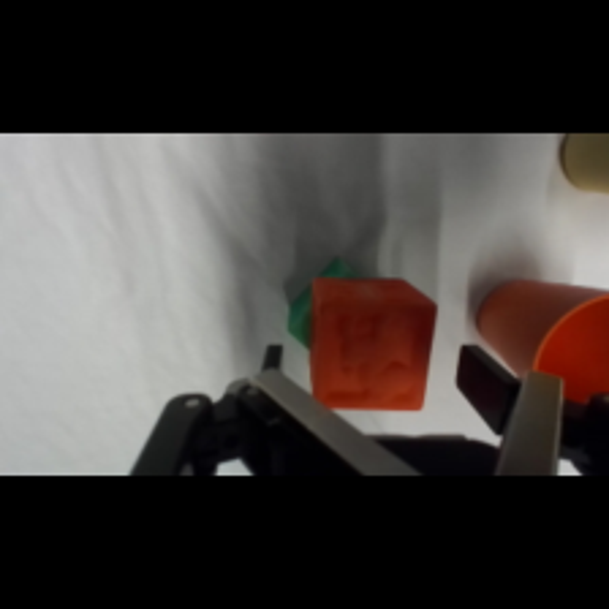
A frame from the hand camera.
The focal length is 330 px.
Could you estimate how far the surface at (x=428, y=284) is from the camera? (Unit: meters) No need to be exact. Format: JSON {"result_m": 0.25}
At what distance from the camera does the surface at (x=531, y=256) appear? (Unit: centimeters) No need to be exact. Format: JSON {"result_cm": 25}
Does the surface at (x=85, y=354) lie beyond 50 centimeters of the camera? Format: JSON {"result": false}
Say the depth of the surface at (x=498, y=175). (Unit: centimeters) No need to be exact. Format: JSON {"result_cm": 23}
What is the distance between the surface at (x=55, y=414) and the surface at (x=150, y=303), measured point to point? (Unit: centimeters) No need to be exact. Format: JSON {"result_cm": 13}
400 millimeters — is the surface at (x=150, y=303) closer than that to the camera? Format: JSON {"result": true}
